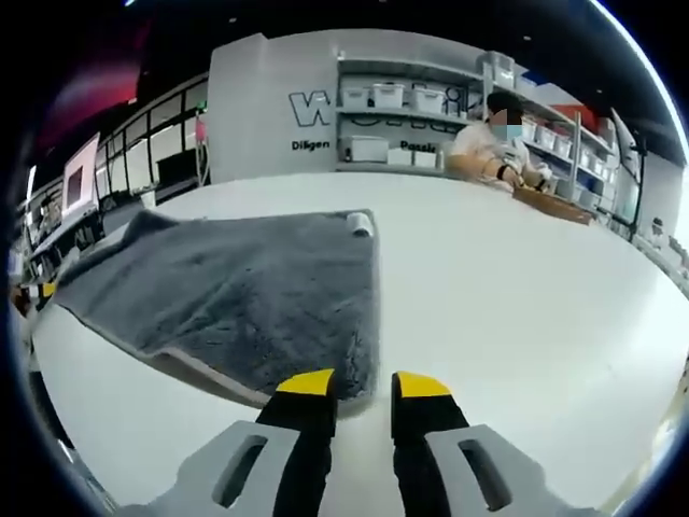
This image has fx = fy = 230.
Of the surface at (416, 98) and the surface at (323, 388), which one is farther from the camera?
the surface at (416, 98)
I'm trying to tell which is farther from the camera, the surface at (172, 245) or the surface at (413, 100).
the surface at (413, 100)
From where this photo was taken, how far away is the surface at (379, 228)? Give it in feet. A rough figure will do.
1 foot
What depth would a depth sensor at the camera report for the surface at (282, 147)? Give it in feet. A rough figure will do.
8 feet
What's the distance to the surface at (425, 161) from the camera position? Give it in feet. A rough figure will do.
7 feet
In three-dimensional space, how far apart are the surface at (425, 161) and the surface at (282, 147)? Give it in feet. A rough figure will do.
6 feet
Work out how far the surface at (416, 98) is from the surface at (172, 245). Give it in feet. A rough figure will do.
7 feet
